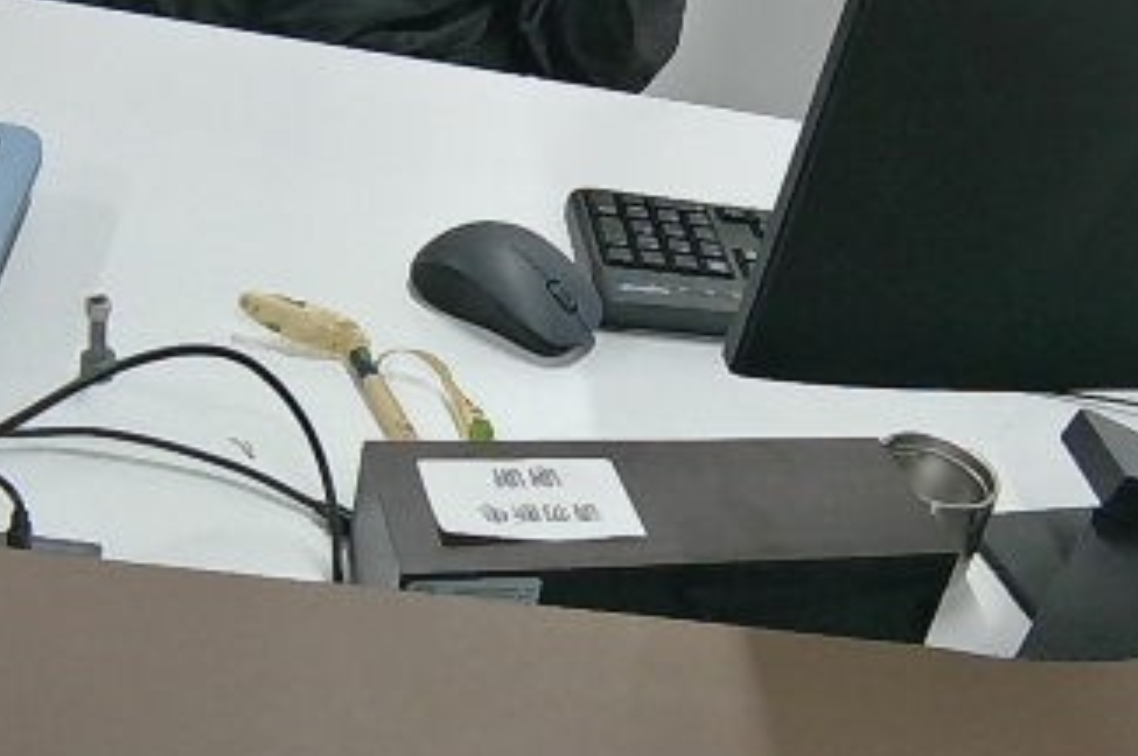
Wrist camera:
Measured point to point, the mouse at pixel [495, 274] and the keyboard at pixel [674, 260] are 12.0cm apart.
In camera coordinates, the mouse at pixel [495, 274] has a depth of 83.8cm.
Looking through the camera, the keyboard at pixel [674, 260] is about 91.0cm away.
